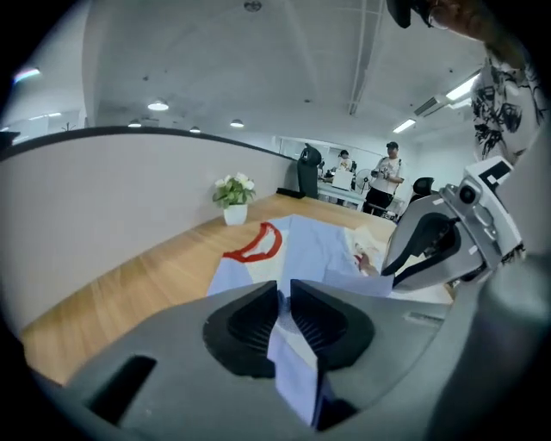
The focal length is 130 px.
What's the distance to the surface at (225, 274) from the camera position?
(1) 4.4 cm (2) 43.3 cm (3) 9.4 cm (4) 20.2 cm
(4)
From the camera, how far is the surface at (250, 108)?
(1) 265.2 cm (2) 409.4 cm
(2)
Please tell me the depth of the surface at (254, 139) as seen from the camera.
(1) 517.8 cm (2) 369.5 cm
(1)
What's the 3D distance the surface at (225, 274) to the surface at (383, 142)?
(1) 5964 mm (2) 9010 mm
(1)
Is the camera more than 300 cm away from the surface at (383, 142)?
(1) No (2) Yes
(2)
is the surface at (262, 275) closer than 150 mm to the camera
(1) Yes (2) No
(2)
